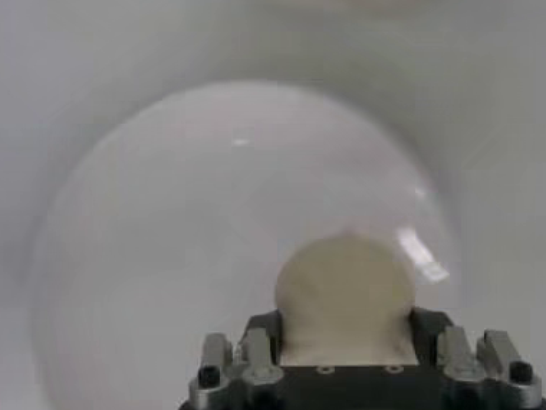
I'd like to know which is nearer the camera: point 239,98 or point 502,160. point 239,98
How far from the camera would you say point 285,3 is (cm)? 36.6 centimeters
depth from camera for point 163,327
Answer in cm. 34.1 centimeters
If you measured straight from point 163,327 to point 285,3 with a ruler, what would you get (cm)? 25.6 centimeters
